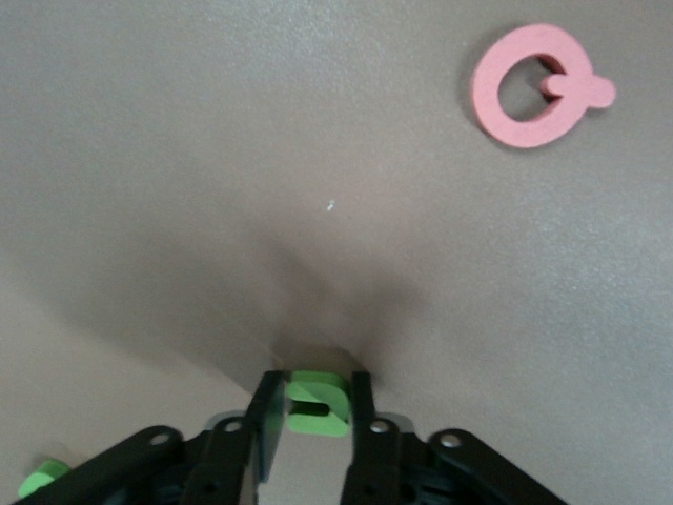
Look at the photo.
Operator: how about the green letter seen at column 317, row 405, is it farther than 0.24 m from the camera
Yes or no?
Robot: No
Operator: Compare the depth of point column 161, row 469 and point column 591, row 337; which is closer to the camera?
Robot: Of point column 161, row 469 and point column 591, row 337, the lower depth value goes to point column 161, row 469.
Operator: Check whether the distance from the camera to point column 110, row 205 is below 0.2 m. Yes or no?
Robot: Yes
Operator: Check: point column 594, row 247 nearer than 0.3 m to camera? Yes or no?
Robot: Yes
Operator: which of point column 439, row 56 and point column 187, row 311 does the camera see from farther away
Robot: Of the pair point column 439, row 56 and point column 187, row 311, the one farther out is point column 187, row 311.
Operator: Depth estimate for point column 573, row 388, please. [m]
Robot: Point column 573, row 388 has a depth from the camera of 0.148 m.
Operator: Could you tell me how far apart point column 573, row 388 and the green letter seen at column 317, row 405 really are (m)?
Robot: Measured in 3D, the distance from point column 573, row 388 to the green letter seen at column 317, row 405 is 0.095 m.
